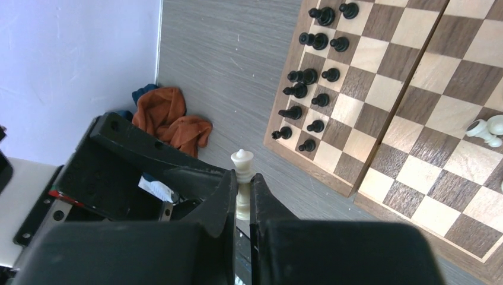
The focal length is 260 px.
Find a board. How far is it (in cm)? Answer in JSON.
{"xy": [388, 32], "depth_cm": 24.5}
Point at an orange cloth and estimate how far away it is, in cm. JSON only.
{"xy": [182, 130], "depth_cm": 48.7}
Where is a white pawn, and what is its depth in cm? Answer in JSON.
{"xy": [477, 130], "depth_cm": 20.4}
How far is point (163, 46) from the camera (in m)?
0.566
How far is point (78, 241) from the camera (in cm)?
3.2
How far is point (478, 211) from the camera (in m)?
0.223
